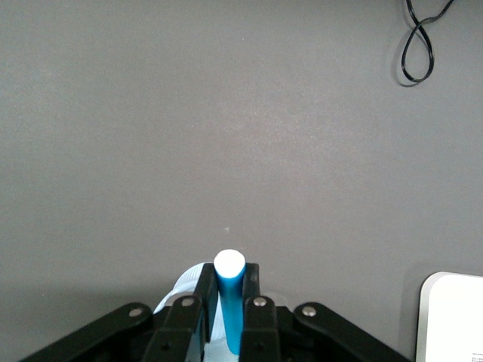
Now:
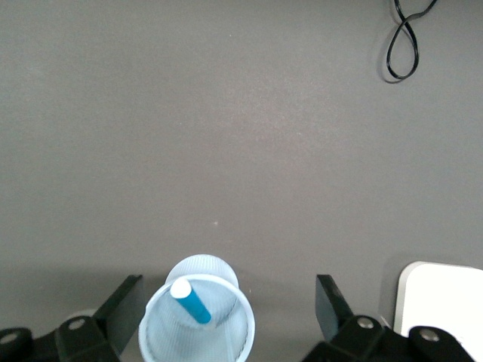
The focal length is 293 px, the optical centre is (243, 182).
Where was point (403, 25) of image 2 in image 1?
[417, 29]
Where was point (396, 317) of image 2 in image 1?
[419, 331]
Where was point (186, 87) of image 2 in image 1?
[198, 89]
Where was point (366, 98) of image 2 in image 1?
[381, 101]
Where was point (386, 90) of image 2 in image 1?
[402, 94]
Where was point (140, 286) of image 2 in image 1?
on the gripper
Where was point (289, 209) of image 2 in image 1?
[303, 214]
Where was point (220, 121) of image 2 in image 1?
[233, 124]
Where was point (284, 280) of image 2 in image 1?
[299, 290]
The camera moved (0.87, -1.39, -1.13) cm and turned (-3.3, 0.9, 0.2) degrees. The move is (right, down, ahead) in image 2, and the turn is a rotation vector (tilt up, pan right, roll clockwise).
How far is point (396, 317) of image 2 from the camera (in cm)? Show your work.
In image 1: (419, 331)
Lens distortion: small
Without the rotation = (419, 331) rotated by (3.3, -0.9, -0.2) degrees = (409, 309)
Parallax in x = 409 - 396 = 13 px
Pixels from centre = 409 - 243 = 166 px
Depth = (focal length · move right - pixels from centre · move ahead) / parallax = (293 · 0.87 - 166 · (-1.13)) / 13 = (254.91 - (-187.58)) / 13 = 442.49 / 13 = 34.0 cm
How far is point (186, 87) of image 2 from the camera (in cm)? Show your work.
In image 1: (198, 89)
Lens distortion: small
Without the rotation = (198, 89) rotated by (3.3, -0.9, -0.2) degrees = (192, 70)
Parallax in y = 70 - 87 = -17 px
Pixels from centre = 70 - 182 = -112 px
Depth = (focal length · move down - pixels from centre · move ahead) / parallax = (293 · (-1.39) - (-112) · (-1.13)) / (-17) = (-407.27 - 126.56) / (-17) = -533.83 / (-17) = 31.4 cm
